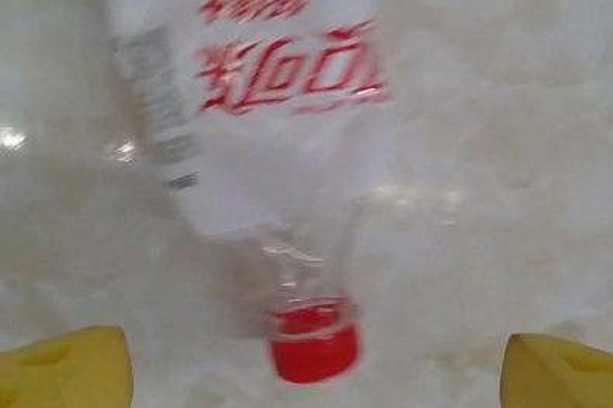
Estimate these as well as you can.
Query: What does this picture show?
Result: A clear plastic bottle with a red cap and a white label with red lettering lies on a pale, marbled surface, with yellow gripper fingertips at the lower corners.
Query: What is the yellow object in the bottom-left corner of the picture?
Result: It looks like one of the gripper's fingertips.
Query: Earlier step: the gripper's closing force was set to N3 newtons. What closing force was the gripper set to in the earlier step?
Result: The gripper's closing force was set to N3 newtons.
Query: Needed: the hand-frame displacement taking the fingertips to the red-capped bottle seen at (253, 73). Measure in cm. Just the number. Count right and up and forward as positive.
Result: [-1.8, 1.3, 9.2]
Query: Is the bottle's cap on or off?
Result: The cap is on the bottle.
